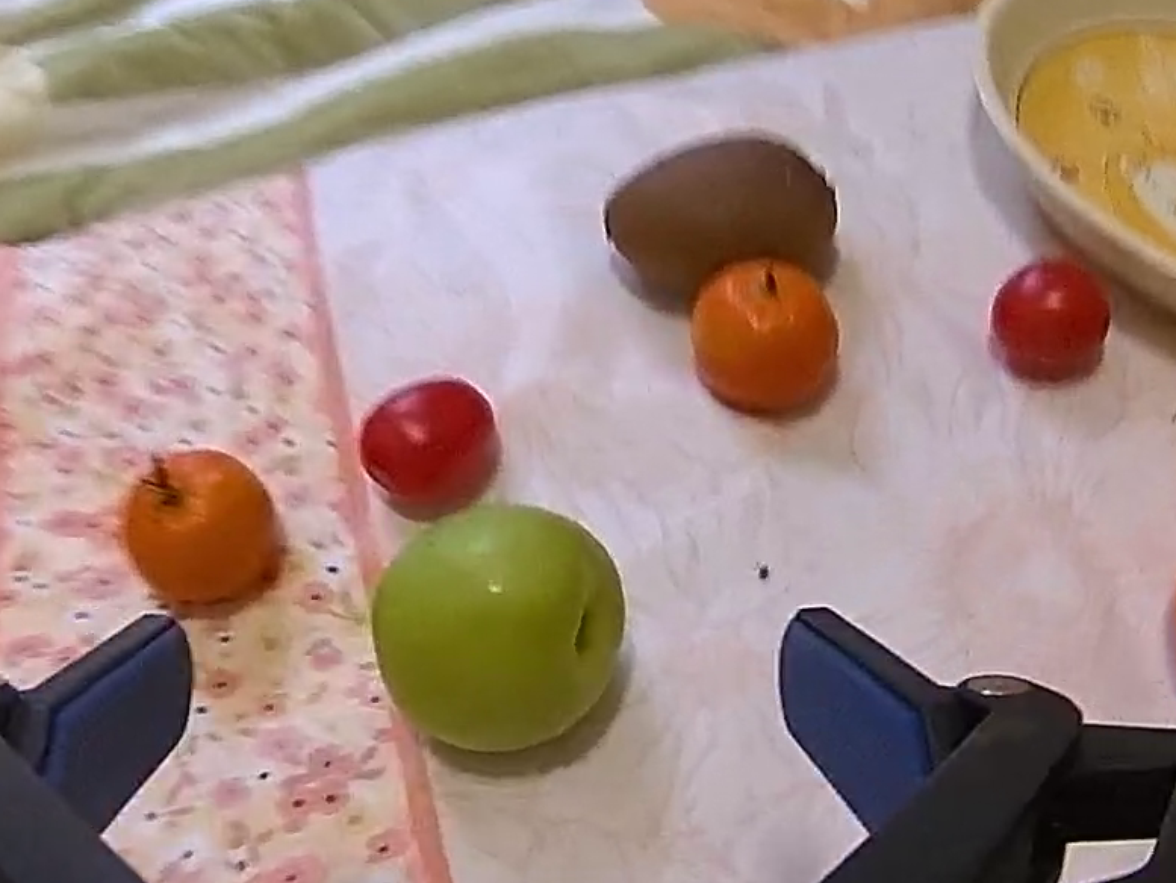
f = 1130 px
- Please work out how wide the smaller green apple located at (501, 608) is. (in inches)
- Approx. 2.1 inches.
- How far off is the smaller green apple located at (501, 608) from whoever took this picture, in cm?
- Approx. 22.2 centimetres.
